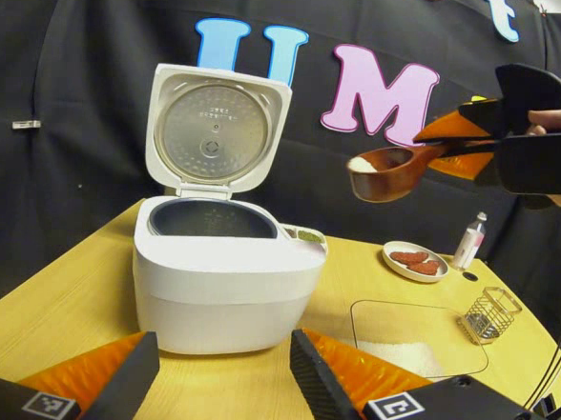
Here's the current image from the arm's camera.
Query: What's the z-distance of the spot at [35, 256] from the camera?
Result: About 80.8 centimetres.
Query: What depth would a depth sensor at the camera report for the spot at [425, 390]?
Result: About 7.9 centimetres.
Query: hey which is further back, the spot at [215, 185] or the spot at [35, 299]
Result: The spot at [215, 185].
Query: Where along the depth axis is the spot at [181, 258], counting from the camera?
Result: About 30.1 centimetres.
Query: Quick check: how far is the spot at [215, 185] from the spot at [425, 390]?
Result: About 53.9 centimetres.
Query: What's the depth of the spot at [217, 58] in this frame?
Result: About 75.1 centimetres.
